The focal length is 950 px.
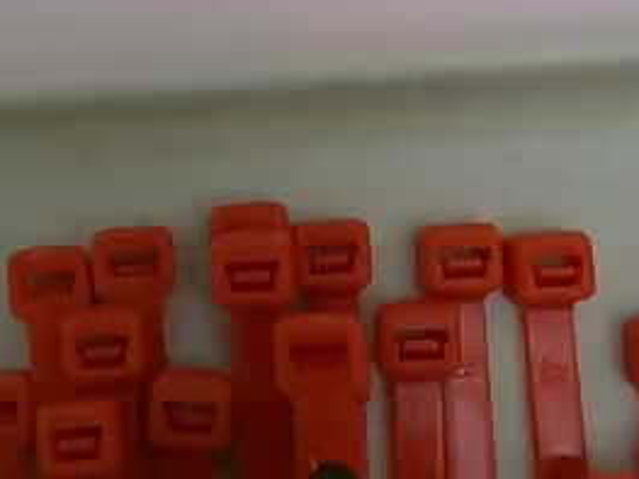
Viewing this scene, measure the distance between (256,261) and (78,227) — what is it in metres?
0.023

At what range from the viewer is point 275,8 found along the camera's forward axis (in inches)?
4.69

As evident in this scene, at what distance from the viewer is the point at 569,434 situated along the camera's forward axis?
11.4 centimetres

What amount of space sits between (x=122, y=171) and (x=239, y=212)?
0.61 inches

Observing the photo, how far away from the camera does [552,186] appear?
117 mm

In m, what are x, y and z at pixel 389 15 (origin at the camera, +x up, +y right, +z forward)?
(0.028, 0.009, 0.120)

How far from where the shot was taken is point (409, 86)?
0.115m

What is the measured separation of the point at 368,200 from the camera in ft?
0.379

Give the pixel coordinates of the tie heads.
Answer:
(460, 273)

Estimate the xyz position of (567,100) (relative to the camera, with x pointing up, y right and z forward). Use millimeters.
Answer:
(17, 29, 117)

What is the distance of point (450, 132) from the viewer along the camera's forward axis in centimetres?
11.6

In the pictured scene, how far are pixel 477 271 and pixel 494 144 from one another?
16 millimetres

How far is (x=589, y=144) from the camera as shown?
0.117 meters

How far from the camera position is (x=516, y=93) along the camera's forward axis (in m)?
0.117
